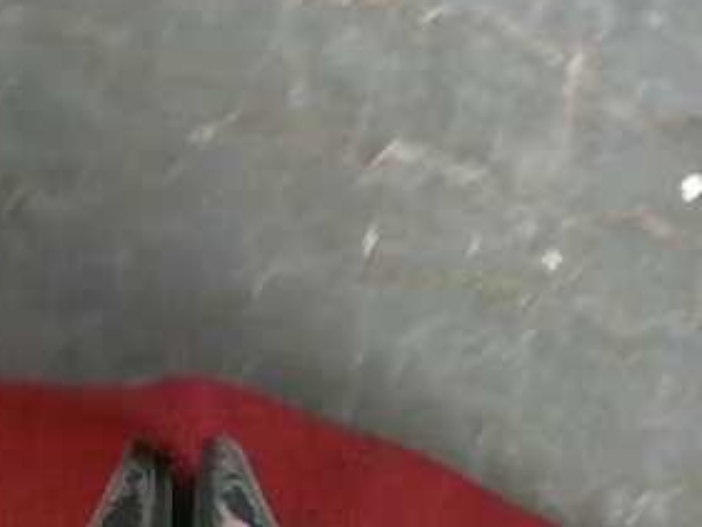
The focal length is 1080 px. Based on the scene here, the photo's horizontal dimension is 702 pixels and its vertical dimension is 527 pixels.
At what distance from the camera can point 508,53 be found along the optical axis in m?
0.30

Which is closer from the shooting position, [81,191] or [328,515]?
[81,191]

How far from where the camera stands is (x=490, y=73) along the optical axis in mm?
301

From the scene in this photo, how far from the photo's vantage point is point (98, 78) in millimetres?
246

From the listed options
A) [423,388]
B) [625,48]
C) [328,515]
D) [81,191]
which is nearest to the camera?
[81,191]

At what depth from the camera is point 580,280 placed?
12.67 inches

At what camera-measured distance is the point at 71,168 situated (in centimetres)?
24.4

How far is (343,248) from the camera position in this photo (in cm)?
28.2

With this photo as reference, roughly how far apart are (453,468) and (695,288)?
0.322 ft

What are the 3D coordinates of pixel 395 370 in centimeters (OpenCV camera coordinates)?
(1.1, 2.9, 29.2)

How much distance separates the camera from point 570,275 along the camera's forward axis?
320mm

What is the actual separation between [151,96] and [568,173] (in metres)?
0.12

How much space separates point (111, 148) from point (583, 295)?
0.15 m

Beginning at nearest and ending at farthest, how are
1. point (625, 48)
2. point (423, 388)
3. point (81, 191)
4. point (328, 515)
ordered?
point (81, 191)
point (328, 515)
point (423, 388)
point (625, 48)

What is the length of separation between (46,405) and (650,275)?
0.609 ft

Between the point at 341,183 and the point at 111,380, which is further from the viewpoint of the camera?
the point at 341,183

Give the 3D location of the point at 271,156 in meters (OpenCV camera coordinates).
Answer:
(-0.021, -0.026, 0.269)

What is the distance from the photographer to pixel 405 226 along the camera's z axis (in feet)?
0.95

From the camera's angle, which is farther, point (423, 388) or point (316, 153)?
point (423, 388)

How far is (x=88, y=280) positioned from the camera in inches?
9.76

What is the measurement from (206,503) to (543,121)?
21.6cm

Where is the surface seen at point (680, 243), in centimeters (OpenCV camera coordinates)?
(9.6, -0.5, 34.0)

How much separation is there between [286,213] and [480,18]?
7.6cm
